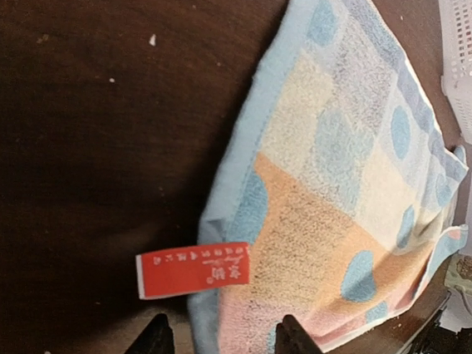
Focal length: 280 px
What's the approach distance from the fingertips to the towel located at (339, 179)?
(A) 8.3 centimeters
(B) 4.3 centimeters
(C) 16.0 centimeters
(D) 30.9 centimeters
A
Report the horizontal and vertical correction that brings the gripper in line with the towel.
(A) left by 6.9 centimeters, up by 2.4 centimeters
(B) right by 6.9 centimeters, down by 2.4 centimeters
(C) right by 6.9 centimeters, up by 2.4 centimeters
(D) left by 6.9 centimeters, down by 2.4 centimeters
C
Fingertips to the red tag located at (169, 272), what's the distance?
(A) 3.1 centimeters
(B) 2.1 centimeters
(C) 4.6 centimeters
A
